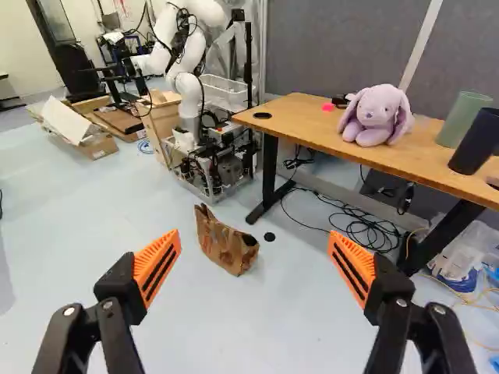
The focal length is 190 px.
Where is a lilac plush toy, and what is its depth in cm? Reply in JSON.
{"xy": [376, 114], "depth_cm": 55.4}
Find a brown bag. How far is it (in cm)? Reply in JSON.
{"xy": [226, 245], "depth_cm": 93.6}
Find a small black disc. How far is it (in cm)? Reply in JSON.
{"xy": [269, 237], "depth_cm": 119.6}
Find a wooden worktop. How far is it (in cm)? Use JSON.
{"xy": [304, 121], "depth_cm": 80.5}
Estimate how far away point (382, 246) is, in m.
1.135
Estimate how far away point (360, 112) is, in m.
0.584
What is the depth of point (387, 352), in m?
0.081
